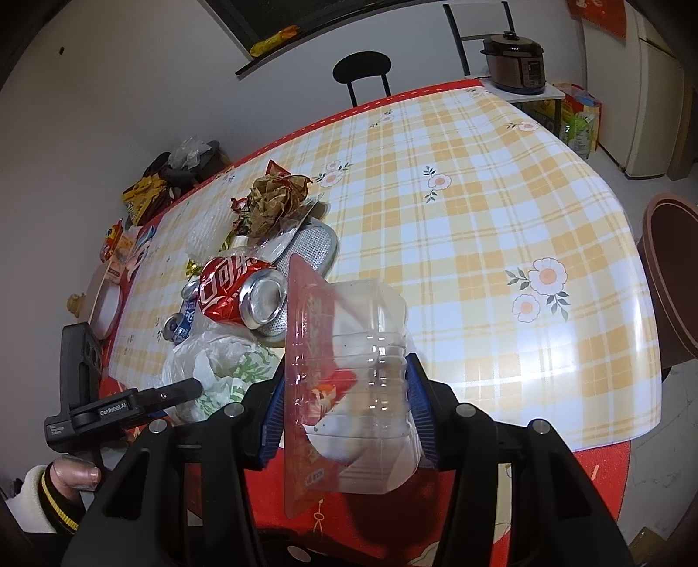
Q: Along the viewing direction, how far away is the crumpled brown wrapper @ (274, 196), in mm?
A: About 321 millimetres.
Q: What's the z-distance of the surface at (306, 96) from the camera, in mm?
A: About 1087 millimetres.
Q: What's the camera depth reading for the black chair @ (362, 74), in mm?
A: About 771 millimetres.
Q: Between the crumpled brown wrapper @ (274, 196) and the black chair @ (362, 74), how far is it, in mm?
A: About 840 millimetres.
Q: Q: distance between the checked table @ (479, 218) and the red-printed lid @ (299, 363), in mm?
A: About 248 millimetres.
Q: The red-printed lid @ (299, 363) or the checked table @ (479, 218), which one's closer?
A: The red-printed lid.
